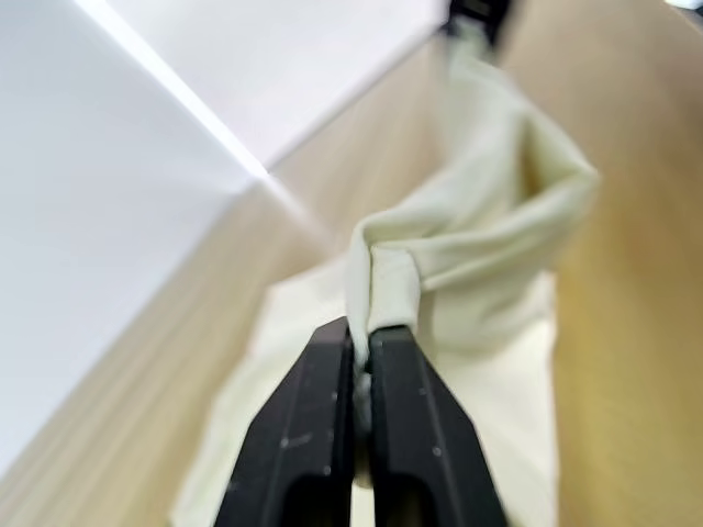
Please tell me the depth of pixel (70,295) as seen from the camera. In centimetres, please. 61.0 centimetres.
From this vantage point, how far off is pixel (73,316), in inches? 23.9 inches.
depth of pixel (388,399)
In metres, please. 0.062 metres.
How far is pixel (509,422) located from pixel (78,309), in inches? 29.4 inches.
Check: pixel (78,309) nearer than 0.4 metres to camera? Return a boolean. False
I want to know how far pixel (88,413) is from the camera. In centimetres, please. 49.7 centimetres.
